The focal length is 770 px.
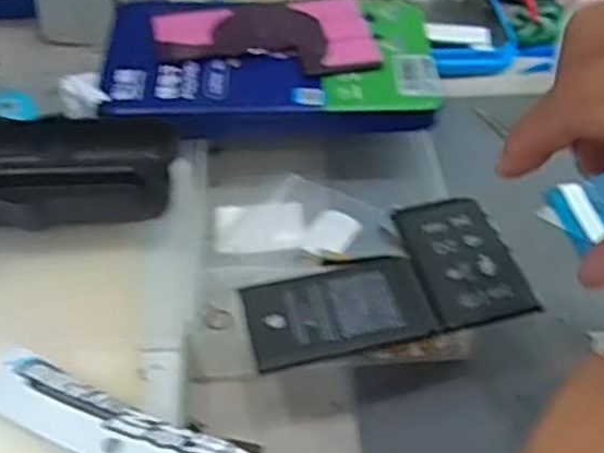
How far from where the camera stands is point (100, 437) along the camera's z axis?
25.1cm

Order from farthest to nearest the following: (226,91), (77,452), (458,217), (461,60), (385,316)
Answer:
(461,60)
(226,91)
(458,217)
(385,316)
(77,452)

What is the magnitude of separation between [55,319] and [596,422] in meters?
0.194

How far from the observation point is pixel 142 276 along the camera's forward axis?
1.003 ft

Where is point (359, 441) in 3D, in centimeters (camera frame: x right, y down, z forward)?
(2.1, 7.8, 28.0)

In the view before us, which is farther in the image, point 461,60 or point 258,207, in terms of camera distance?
point 461,60

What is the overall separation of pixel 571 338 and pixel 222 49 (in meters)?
0.204

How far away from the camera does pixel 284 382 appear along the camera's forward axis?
299 mm

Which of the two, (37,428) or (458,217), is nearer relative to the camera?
(37,428)

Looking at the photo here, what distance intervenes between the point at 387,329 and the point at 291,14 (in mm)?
186

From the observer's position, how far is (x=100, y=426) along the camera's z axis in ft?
0.833

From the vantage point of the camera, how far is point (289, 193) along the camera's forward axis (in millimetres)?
364

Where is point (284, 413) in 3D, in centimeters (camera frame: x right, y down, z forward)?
(-0.7, 7.0, 29.0)

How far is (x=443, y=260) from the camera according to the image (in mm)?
292

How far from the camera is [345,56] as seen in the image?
1.175 feet

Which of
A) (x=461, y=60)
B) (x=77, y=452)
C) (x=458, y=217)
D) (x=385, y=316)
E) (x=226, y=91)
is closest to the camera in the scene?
(x=77, y=452)

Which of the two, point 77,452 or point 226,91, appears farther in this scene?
point 226,91

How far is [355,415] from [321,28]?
189 mm

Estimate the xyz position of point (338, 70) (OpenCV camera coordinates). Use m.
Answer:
(0.017, -0.073, 0.356)

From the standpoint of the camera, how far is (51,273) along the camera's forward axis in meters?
0.306

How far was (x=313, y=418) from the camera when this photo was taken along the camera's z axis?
0.946 feet

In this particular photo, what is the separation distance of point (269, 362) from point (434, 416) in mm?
67

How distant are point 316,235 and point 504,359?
0.319ft
